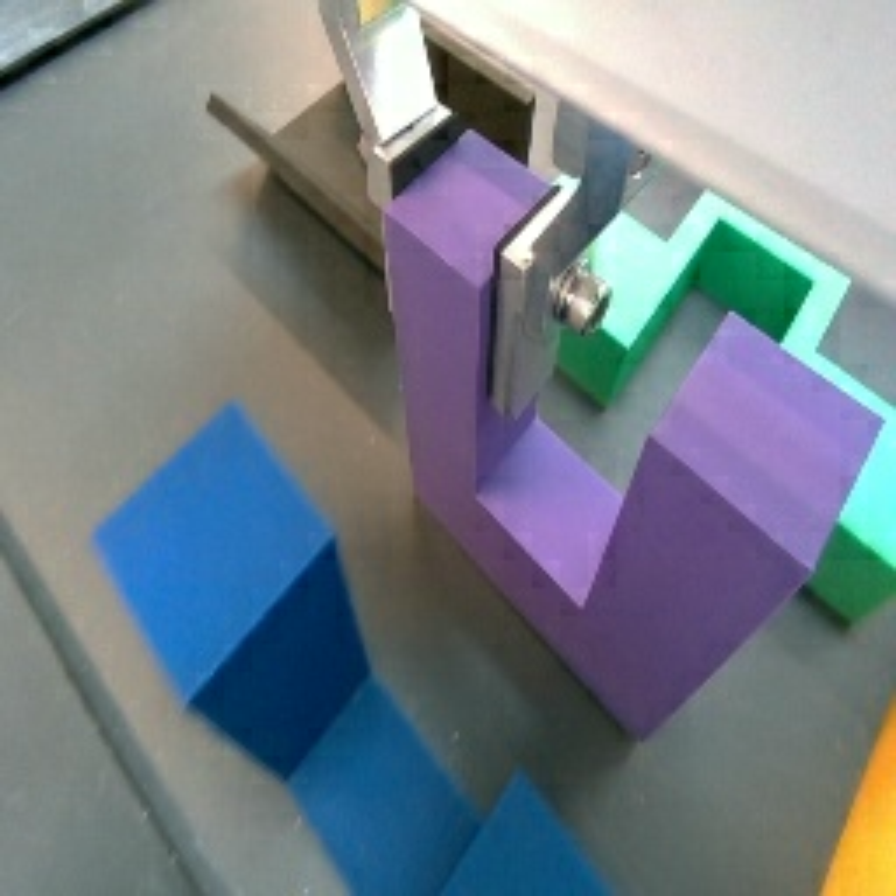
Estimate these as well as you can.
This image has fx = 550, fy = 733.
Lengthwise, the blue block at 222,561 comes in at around 6.5 centimetres.
